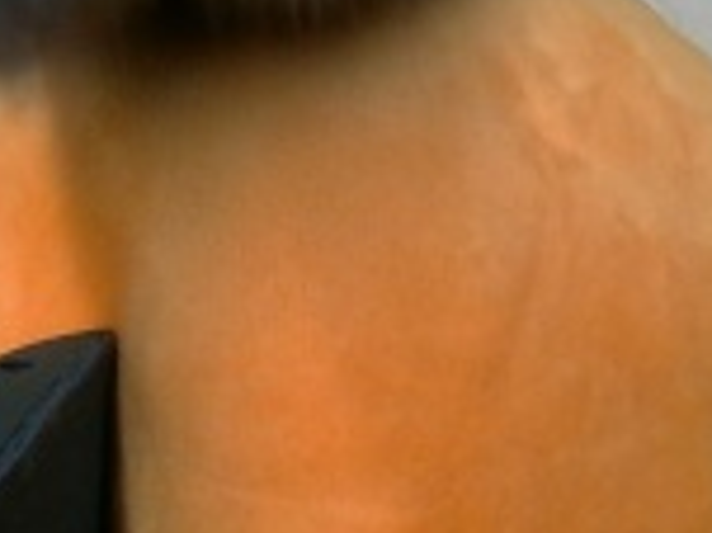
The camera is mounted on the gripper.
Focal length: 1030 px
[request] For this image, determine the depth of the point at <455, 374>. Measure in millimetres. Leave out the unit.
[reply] 92
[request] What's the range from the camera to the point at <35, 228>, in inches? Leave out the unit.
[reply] 4.0
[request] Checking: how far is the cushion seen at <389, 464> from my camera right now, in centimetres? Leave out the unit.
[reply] 8.9
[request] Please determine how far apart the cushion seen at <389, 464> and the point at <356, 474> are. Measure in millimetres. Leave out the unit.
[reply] 3
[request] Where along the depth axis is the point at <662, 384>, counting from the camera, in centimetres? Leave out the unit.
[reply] 9.4
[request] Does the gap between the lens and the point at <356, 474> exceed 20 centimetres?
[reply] No.
